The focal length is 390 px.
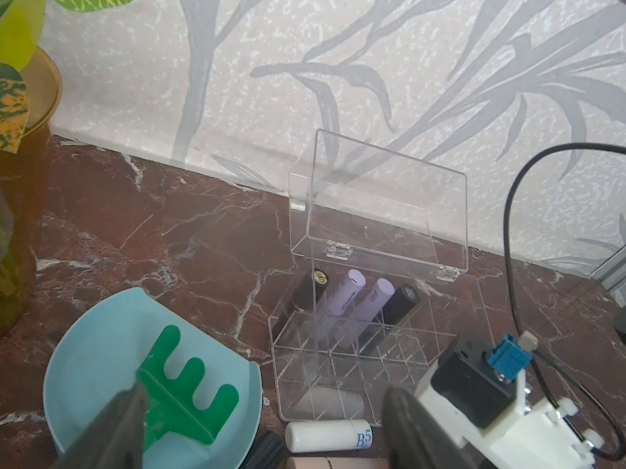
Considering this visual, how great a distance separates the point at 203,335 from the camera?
12.97 inches

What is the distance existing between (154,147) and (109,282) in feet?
0.719

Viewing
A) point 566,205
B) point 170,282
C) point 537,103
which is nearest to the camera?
point 170,282

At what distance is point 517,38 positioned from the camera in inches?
19.24

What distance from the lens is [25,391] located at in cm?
24.4

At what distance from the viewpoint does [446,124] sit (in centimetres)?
55.3

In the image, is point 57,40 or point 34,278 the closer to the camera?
point 34,278

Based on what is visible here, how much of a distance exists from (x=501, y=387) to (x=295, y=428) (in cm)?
15.6

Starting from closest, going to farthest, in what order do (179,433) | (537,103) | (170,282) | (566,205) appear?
(179,433) < (170,282) < (537,103) < (566,205)

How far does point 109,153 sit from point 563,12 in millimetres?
560

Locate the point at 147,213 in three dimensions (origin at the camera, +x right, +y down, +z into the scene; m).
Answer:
(-0.177, -0.021, 0.390)

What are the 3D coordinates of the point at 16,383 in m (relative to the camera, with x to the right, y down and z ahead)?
(-0.197, 0.093, 0.243)

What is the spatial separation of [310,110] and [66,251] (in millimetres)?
323

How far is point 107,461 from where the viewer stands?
7.6 cm

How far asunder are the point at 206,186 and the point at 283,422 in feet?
0.867

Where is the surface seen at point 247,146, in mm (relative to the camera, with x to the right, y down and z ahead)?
(-91, -113, 510)

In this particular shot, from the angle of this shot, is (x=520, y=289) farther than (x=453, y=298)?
Yes

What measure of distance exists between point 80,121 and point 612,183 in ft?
2.652

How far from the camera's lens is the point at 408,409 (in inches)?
3.60

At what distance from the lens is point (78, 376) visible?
26.0 cm

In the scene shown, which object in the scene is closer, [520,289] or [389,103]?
[389,103]

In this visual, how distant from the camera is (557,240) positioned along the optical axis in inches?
30.06

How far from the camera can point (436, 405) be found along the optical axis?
220mm
